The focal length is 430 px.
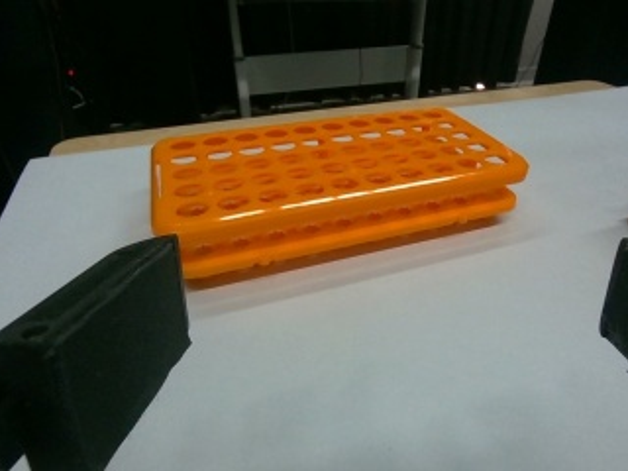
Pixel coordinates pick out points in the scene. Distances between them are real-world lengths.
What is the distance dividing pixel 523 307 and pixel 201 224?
188 mm

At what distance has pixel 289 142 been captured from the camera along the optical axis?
1.045 feet

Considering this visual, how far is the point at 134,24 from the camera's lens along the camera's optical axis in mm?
1617

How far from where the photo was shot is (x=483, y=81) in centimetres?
248.2

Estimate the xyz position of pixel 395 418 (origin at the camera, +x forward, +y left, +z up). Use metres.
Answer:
(0.187, -0.036, -0.082)

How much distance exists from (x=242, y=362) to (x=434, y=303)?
112 mm

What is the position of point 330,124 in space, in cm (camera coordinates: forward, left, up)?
(34.4, -1.4, 8.9)

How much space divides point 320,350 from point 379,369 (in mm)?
32

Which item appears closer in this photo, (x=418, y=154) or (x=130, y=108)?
(x=418, y=154)

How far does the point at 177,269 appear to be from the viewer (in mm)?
87

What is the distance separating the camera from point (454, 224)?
30.7cm

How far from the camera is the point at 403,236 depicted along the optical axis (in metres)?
0.30

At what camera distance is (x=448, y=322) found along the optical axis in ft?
0.76

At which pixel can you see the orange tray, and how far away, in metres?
(330, 185), 0.266 metres

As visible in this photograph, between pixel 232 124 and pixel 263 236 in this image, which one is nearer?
pixel 263 236

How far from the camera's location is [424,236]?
0.972 feet

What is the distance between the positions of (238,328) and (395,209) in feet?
0.41

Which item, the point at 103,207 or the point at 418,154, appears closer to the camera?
the point at 418,154
